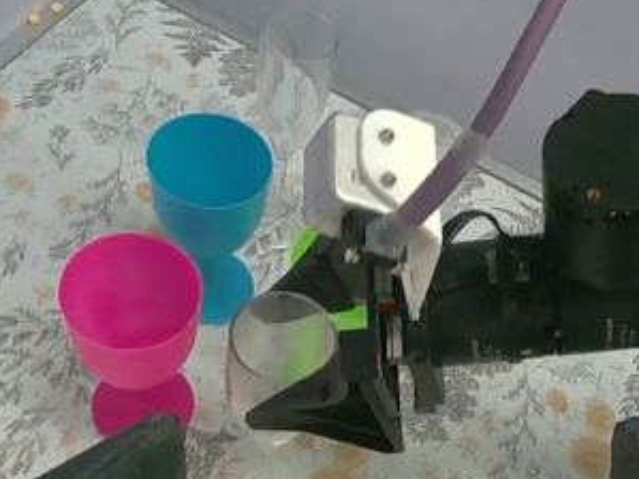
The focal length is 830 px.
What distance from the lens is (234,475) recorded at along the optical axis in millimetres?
622

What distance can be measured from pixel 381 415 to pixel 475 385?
35.3 centimetres

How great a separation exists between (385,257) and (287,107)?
37.6 centimetres

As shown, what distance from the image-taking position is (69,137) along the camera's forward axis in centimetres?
79.4

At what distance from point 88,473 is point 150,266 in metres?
0.448

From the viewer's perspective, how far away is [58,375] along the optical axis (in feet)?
2.147

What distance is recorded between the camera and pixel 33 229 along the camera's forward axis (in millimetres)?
731

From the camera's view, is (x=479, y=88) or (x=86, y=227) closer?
(x=86, y=227)

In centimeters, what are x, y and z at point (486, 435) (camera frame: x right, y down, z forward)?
(13.8, 16.1, 66.6)

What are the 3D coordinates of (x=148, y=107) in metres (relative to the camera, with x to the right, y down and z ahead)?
(-0.159, -0.122, 0.826)

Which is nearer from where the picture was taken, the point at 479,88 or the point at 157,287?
the point at 157,287

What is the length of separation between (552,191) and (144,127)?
0.576 metres

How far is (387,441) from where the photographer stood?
0.389 metres

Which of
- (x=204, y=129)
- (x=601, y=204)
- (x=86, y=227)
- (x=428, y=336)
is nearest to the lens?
(x=601, y=204)

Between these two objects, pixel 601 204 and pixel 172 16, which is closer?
pixel 601 204

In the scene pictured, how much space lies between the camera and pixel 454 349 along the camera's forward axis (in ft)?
1.178

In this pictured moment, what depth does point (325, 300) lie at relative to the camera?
0.434 metres

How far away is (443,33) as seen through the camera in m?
0.834

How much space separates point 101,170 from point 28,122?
83 millimetres

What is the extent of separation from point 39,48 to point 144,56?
9.7cm

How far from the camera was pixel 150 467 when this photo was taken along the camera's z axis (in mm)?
132

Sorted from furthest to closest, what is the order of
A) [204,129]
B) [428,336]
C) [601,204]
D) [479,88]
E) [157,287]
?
1. [479,88]
2. [204,129]
3. [157,287]
4. [428,336]
5. [601,204]

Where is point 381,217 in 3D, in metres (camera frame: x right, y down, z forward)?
(0.023, -0.008, 0.300)
